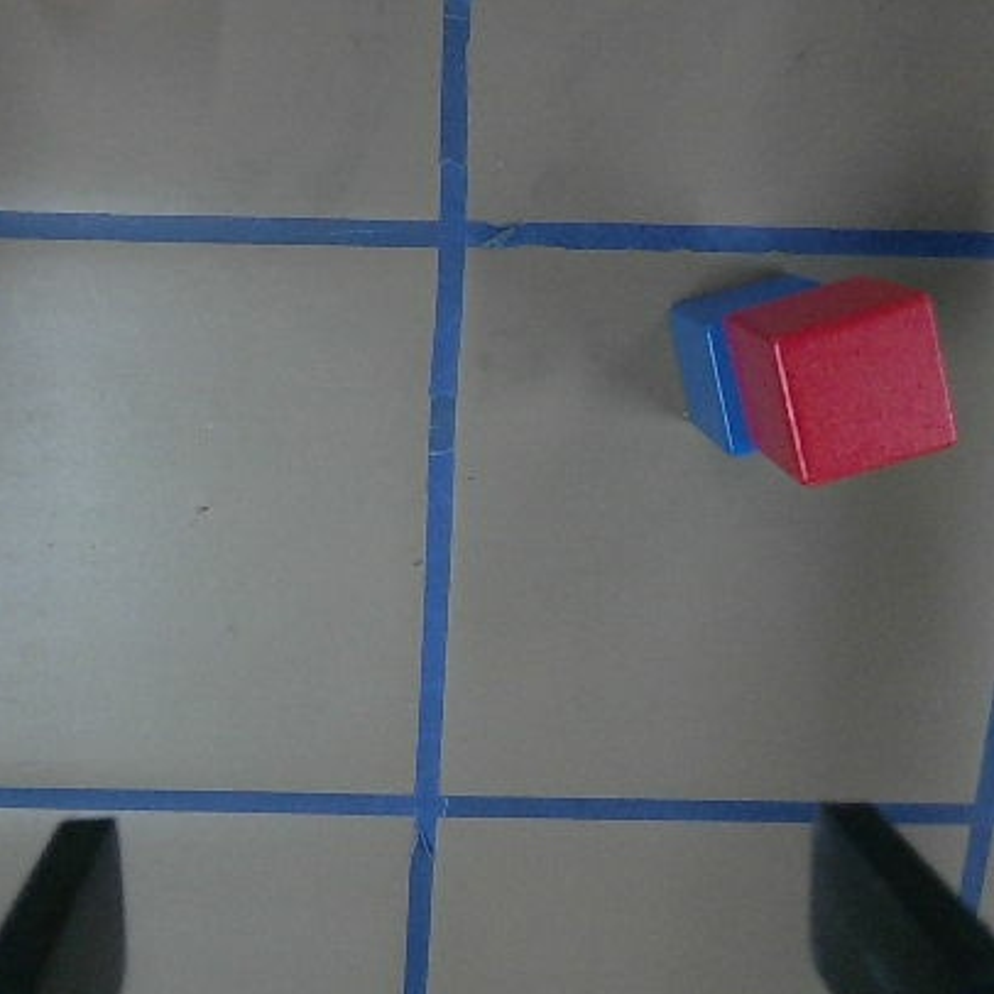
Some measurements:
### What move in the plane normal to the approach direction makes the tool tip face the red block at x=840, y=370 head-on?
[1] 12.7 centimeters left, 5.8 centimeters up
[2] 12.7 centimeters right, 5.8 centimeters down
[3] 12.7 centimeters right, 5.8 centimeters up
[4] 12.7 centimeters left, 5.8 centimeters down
[3] 12.7 centimeters right, 5.8 centimeters up

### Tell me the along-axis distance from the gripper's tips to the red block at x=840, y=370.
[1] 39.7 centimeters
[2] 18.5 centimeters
[2] 18.5 centimeters

